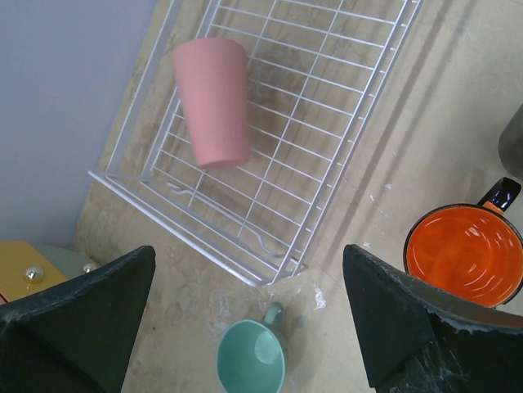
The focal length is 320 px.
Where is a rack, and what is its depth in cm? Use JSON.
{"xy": [322, 56], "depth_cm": 40.8}
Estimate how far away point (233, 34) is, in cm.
46.7
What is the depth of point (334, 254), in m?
0.382
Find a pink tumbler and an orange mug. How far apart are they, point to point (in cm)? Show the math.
Pink tumbler: pixel (209, 65), depth ≈ 33.0 cm
Orange mug: pixel (463, 249), depth ≈ 32.2 cm
Offset in the image plane ≈ 32.3 cm
Depth offset = 33.0 − 32.2 = 0.8 cm
Distance = √(offset in the image plane² + depth offset²) = √(32.3² + 0.8²) = 32.3 cm
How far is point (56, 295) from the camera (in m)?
0.086
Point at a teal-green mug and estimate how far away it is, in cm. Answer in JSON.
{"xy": [251, 347], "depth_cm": 40.4}
